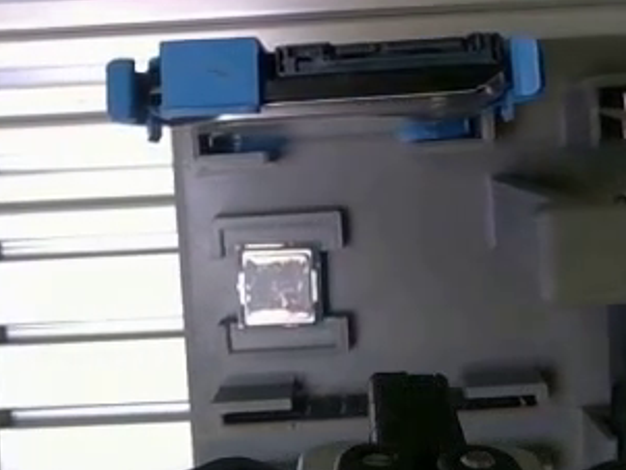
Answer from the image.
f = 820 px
**Tell me the distance from the camera to the point at [421, 34]. (in inches)**
14.4 in.

**Distance of the holder at [413, 266] from the lens? (in inches)**
14.6 in.

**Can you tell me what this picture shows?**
A top-down view of a gray fixture holding a shiny square processor-like chip and a dark drive-like part with blue end pieces, with a black gripper at the bottom edge.

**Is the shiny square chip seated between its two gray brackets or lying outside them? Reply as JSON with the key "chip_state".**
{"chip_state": "between the brackets"}

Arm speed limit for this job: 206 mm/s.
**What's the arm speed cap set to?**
206 mm/s

**the depth at the point at [5, 3]? (in inches)**
14.7 in.

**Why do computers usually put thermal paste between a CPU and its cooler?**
It fills tiny air gaps so heat moves from the CPU to the cooler more easily.

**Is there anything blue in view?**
Yes, there are blue parts near the top of the photo.

